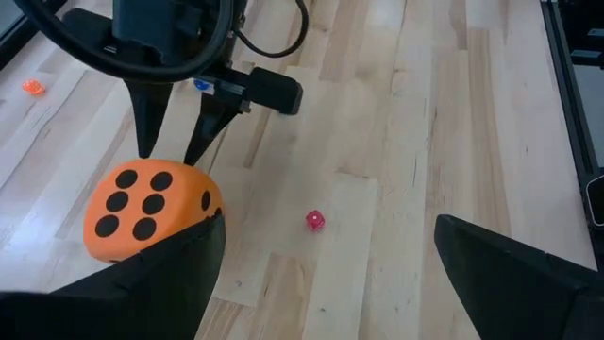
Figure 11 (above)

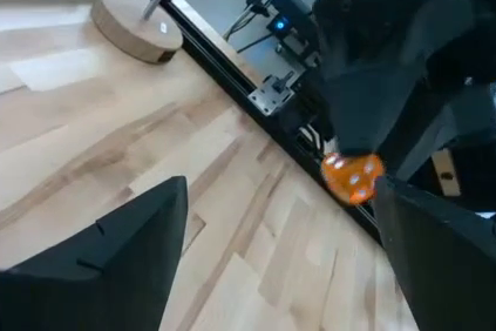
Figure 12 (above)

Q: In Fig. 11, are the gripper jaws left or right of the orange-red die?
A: right
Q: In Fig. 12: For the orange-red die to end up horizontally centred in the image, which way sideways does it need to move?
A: left
